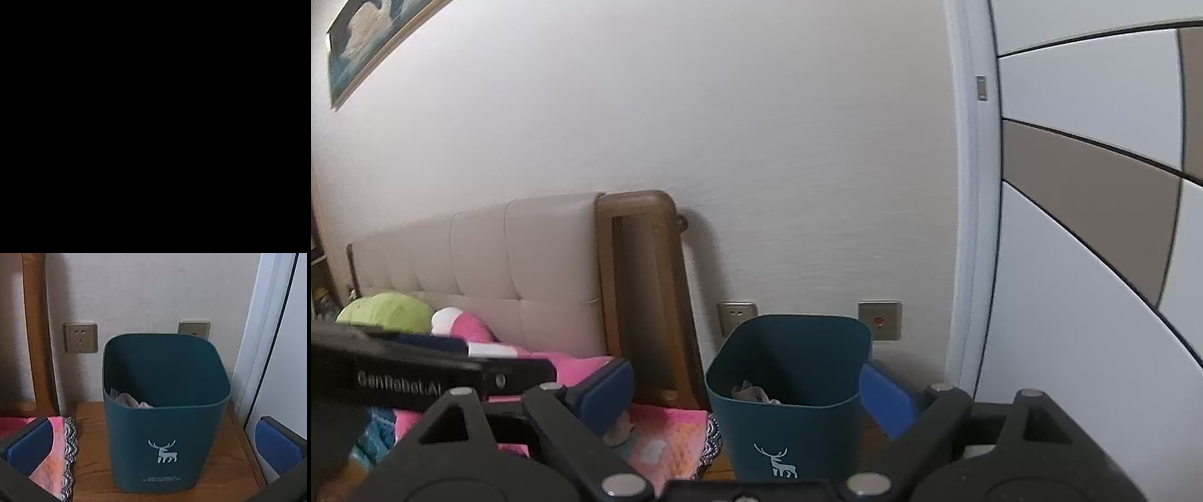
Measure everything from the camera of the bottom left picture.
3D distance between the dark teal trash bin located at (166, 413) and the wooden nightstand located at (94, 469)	30 cm
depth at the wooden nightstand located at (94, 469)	68 cm
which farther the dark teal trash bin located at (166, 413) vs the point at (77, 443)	The point at (77, 443)
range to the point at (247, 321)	79 cm
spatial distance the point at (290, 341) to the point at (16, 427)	67 cm
